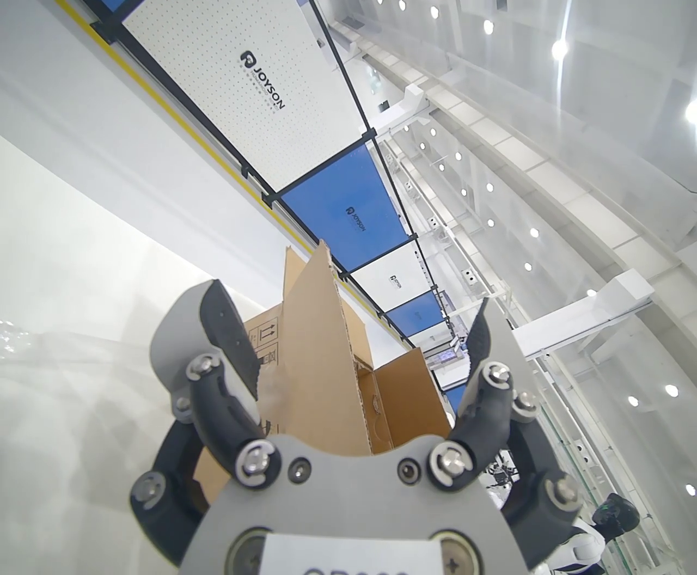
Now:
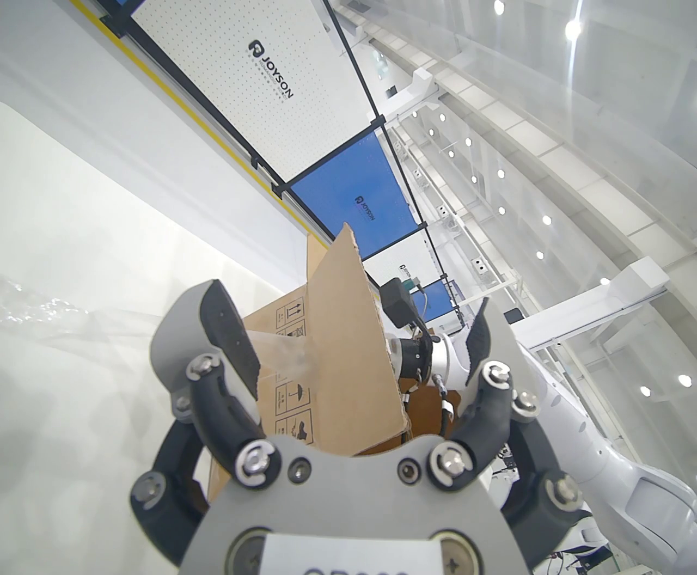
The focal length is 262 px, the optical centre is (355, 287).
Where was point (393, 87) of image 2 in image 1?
[385, 102]
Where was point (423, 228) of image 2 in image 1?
[414, 240]
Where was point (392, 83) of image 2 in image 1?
[385, 98]
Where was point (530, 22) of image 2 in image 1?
[519, 41]
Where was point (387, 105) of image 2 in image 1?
[379, 119]
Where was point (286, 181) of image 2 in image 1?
[277, 190]
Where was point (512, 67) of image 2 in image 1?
[501, 85]
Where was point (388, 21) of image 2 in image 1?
[381, 38]
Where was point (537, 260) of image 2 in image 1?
[525, 272]
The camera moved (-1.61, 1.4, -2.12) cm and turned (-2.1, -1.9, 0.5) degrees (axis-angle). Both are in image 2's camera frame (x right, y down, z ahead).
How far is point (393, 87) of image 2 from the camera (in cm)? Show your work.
Match in image 1: (385, 102)
Lens distortion: too large to triangulate
Depth by eye ≈ 833.8 cm
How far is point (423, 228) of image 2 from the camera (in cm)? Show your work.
Match in image 1: (414, 240)
Lens distortion: small
With the camera's turn undone = (414, 240) rotated by (2.1, 1.9, -0.5) degrees = (423, 229)
Parallax in y = 229 − 228 = 1 px, too small to triangulate
Depth by eye ≈ 320.0 cm
